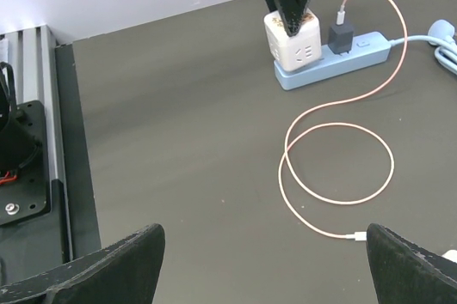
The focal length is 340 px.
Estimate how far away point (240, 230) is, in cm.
37.4
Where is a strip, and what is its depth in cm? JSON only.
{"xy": [377, 46], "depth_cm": 49.0}
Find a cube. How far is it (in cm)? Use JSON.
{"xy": [294, 38], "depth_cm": 41.1}
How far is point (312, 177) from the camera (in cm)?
40.8
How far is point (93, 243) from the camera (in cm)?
37.9
